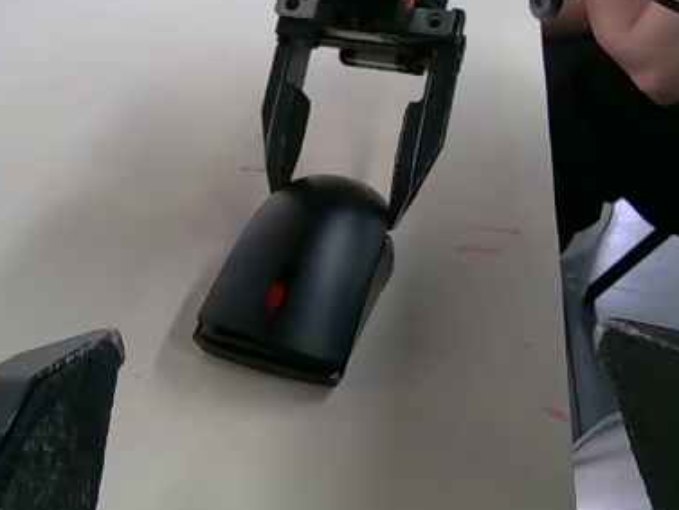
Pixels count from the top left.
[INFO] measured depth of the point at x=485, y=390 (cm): 25.8
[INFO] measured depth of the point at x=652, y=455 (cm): 9.2
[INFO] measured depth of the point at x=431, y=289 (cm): 30.3
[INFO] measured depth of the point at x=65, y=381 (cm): 7.9
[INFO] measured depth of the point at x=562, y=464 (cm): 23.4
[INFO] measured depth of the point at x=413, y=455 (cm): 23.2
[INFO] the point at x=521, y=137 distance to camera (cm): 42.3
